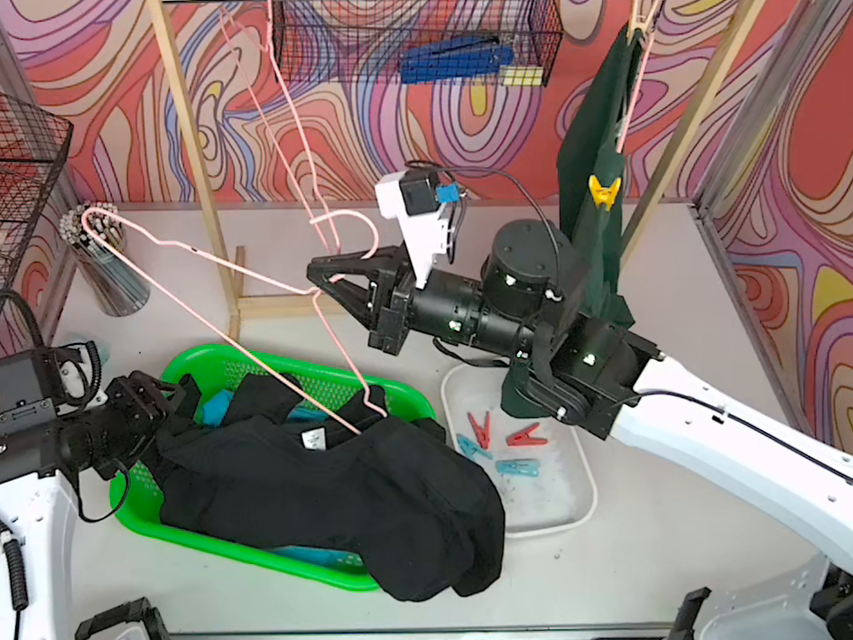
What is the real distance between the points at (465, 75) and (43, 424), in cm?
62.3
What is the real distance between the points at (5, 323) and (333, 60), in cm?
66.3
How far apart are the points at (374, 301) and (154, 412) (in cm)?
29.2
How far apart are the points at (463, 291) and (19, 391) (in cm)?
41.1
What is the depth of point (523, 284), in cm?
47.7
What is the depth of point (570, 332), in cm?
54.0
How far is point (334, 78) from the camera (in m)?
1.081
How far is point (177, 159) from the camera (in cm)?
119.3
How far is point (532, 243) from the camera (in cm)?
48.8
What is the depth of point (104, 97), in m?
1.091
